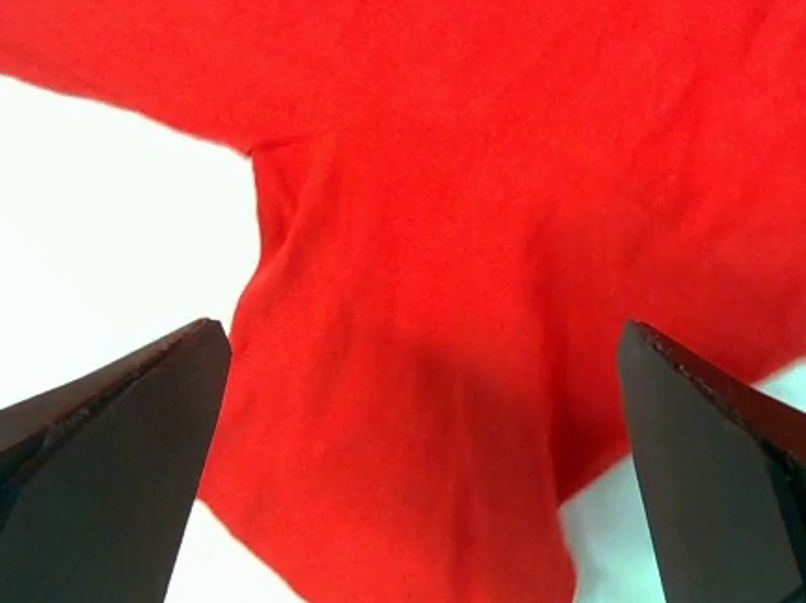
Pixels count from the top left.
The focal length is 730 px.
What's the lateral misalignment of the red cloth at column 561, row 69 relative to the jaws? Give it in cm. 3.9 to the right
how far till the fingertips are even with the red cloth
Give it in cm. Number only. 10.4
